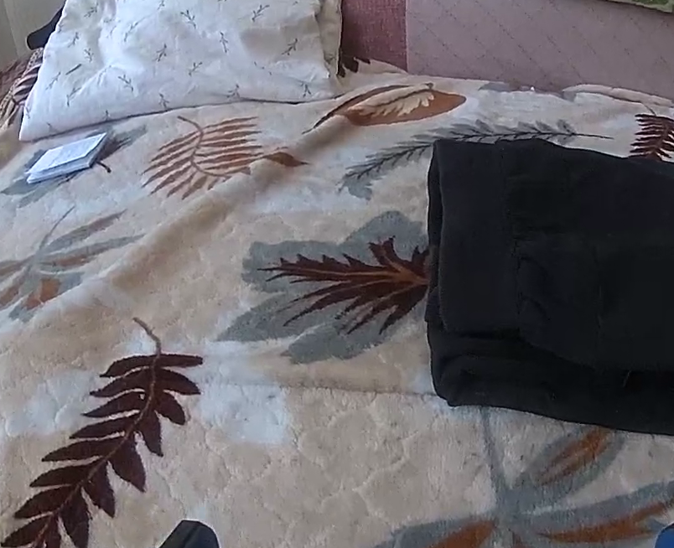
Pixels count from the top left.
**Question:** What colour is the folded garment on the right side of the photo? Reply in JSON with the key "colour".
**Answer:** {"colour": "black"}

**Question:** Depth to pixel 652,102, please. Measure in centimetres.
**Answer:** Roughly 52.9 cm from the viewpoint.

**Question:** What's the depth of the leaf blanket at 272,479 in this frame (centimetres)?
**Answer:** Close to 20.8 cm.

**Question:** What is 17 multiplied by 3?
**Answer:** 17 multiplied by 3 is 51.

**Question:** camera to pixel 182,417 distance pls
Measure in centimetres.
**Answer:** I'd say 23.8 cm.

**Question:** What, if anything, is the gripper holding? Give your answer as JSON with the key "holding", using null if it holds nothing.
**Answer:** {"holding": null}

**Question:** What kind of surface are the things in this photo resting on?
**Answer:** They are resting on a bed covered with a leaf-patterned blanket.

